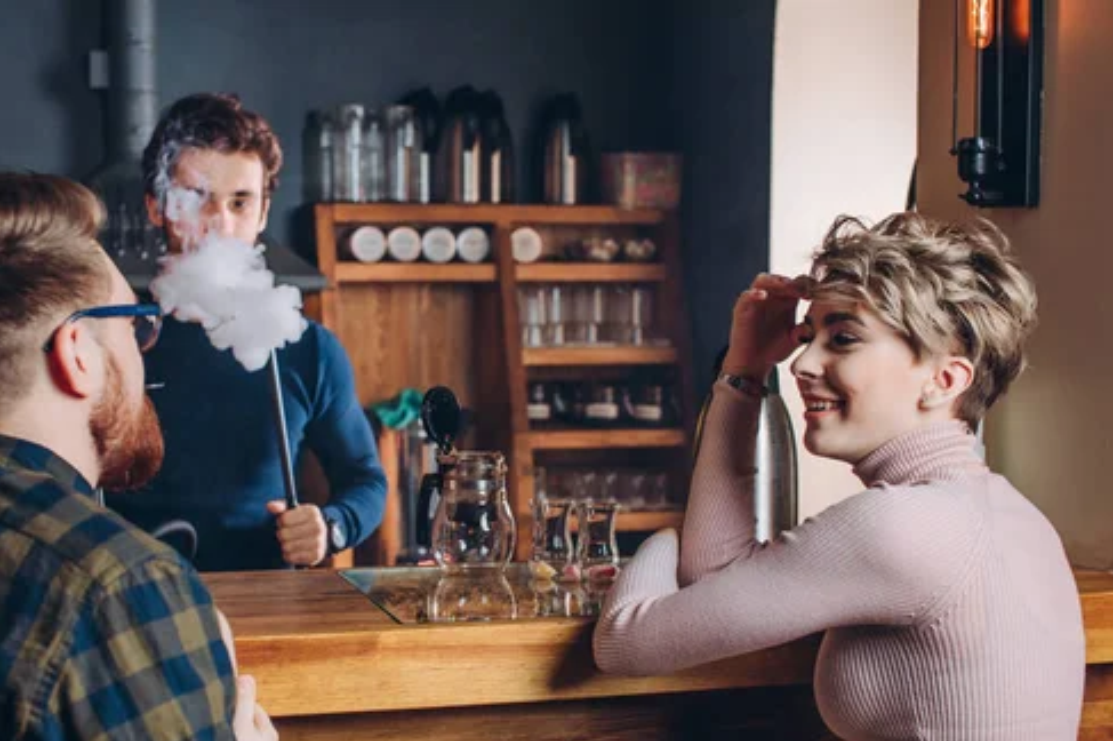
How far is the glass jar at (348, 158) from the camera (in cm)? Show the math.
Endpoints: (351, 103), (349, 202)
Actual size ~ 31.3 cm
Apparent size = sqrt((351 - 349)**2 + (202 - 103)**2) = 99 px
Focal length ~ 1590 px
Depth = focal length * actual size / apparent size = 1590 * 31.3 / 99 = 502.7 cm
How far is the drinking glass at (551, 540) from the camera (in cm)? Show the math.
Endpoints: (559, 498), (556, 577)
Actual size ~ 10.4 cm
Apparent size = sqrt((559 - 556)**2 + (577 - 498)**2) = 79 px
Depth = focal length * actual size / apparent size = 1590 * 10.4 / 79 = 209.3 cm
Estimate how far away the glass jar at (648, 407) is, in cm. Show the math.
Endpoints: (648, 383), (648, 424)
Actual size ~ 13.4 cm
Apparent size = 424 - 383 = 41 px
Depth = focal length * actual size / apparent size = 1590 * 13.4 / 41 = 519.7 cm
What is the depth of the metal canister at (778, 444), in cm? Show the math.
Endpoints: (776, 366), (774, 539)
Actual size ~ 22.5 cm
Apparent size = sqrt((776 - 774)**2 + (539 - 366)**2) = 173 px
Depth = focal length * actual size / apparent size = 1590 * 22.5 / 173 = 206.8 cm
